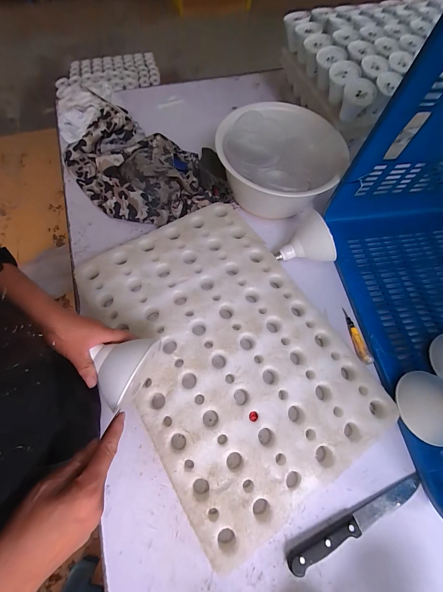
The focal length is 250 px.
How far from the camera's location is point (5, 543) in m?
0.189

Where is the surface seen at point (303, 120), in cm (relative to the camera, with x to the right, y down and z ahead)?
(18.4, -39.2, 55.6)

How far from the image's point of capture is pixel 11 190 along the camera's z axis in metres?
1.554

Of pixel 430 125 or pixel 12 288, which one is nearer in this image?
pixel 12 288

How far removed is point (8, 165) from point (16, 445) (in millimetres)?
2100

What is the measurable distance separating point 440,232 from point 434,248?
0.153 feet

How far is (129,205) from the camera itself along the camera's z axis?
1.839 ft

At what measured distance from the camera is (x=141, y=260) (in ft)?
1.682

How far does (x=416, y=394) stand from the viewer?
411mm

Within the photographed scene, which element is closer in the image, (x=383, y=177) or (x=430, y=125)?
(x=430, y=125)

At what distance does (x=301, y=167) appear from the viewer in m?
0.565

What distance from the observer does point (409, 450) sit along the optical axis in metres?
0.410

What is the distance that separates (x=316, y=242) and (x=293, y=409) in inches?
12.56

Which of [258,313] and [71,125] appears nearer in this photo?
[258,313]

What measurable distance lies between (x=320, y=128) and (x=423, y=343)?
19.34 inches

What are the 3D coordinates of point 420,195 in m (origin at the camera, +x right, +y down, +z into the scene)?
(0.439, -0.222, 0.549)

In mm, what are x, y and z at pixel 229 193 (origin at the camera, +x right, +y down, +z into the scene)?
(18, -241, 583)

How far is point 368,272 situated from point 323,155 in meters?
0.280

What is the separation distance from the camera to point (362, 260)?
55.4 cm

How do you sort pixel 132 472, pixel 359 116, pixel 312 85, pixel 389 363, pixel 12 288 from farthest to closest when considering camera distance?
pixel 312 85 > pixel 359 116 > pixel 389 363 > pixel 132 472 > pixel 12 288

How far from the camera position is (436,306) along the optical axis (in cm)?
51.7

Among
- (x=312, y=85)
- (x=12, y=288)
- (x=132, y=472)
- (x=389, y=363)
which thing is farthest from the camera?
(x=312, y=85)

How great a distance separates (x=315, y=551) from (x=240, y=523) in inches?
4.60
